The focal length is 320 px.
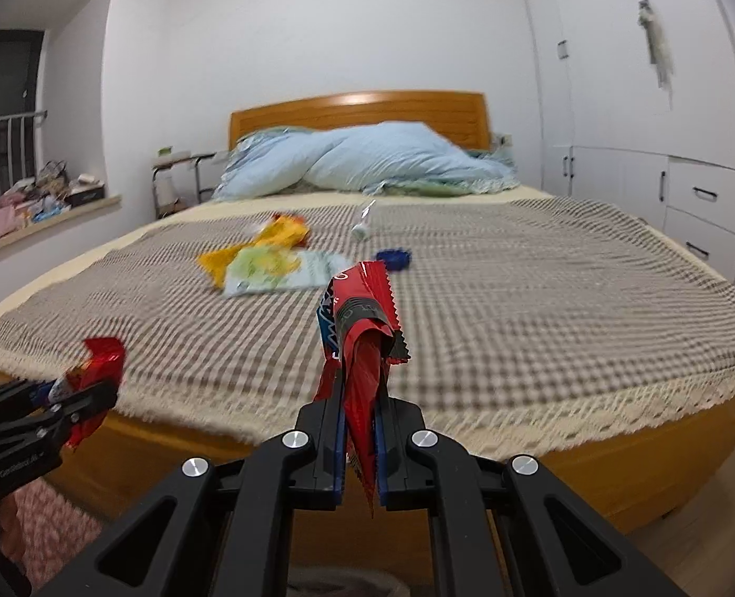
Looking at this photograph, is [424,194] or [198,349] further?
[424,194]

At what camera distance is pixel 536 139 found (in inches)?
71.34

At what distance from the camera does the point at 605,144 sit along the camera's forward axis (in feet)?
3.669

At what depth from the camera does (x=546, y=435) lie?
0.175m

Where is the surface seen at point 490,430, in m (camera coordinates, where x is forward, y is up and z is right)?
(0.184, -0.084, 0.079)

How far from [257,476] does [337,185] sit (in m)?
1.377

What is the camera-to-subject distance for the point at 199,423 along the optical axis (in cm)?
19.6

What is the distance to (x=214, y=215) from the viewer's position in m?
1.125

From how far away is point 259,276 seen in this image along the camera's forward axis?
38.2 centimetres

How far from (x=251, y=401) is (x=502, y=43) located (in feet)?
8.083

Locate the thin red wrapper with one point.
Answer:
[362,346]

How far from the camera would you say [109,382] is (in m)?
0.141

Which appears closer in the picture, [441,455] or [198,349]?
[441,455]

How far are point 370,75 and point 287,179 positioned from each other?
0.997 metres

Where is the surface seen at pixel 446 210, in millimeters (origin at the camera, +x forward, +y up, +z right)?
(792, 223, 203)

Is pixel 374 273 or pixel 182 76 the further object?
pixel 182 76

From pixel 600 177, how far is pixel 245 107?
2226 millimetres

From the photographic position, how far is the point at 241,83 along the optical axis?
1.773m
